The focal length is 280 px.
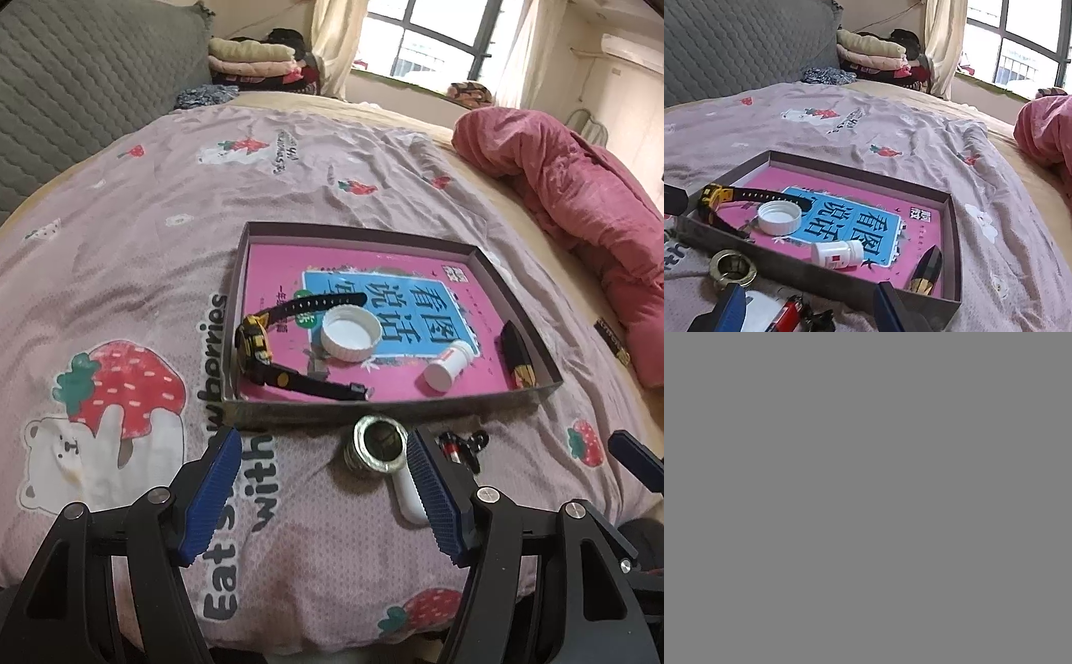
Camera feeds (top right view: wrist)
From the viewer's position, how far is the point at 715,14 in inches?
32.06

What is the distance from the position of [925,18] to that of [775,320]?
303.1 cm

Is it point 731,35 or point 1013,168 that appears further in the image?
point 731,35

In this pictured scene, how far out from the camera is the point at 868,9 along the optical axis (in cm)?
269.0

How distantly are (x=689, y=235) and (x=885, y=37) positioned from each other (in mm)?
2922

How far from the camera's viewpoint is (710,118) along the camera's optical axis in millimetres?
622

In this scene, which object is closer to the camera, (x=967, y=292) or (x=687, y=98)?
(x=967, y=292)

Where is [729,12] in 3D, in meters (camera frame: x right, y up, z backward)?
(-0.489, 0.626, -0.881)

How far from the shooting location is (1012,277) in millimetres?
317

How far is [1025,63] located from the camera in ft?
10.23

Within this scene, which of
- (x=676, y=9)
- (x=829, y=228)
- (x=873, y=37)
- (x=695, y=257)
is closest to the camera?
(x=695, y=257)

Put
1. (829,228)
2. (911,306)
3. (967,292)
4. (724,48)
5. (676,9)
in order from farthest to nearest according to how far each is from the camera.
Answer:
(724,48), (676,9), (829,228), (967,292), (911,306)

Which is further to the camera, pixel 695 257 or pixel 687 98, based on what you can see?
pixel 687 98

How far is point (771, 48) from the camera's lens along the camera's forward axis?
118.9 centimetres

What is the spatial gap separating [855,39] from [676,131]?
171.1cm

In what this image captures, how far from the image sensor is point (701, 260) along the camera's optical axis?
23.3 centimetres

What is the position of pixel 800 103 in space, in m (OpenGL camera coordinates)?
(-0.211, 0.210, -0.882)

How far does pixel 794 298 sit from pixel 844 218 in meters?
0.15

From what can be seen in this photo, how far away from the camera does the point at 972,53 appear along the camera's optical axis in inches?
128.26

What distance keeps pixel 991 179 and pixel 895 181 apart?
0.914ft

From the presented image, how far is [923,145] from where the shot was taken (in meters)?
0.70

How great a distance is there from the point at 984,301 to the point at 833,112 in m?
0.70

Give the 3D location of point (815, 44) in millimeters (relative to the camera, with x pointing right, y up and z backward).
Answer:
(-286, 762, -1606)
